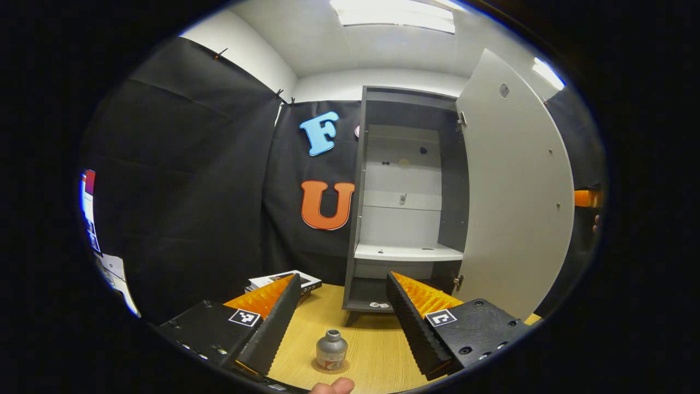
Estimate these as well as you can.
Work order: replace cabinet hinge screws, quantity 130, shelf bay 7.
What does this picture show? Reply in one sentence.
A fisheye view past two black and orange gripper fingers shows a small grey bottle on a wooden surface, with an open cabinet and large letters F and U on a black backdrop behind it.
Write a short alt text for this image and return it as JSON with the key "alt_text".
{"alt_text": "Wide-angle view from a gripper facing a small bottle and a cabinet with its door open"}
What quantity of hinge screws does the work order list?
The work order lists 130 hinge screws.
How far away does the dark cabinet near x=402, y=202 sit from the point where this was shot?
Approx. 68 cm.
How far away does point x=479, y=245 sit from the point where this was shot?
Approx. 34 cm.
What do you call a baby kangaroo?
A joey
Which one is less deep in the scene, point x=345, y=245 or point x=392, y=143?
Point x=392, y=143.
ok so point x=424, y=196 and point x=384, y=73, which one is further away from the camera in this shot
Point x=384, y=73.
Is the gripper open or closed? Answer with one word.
Open
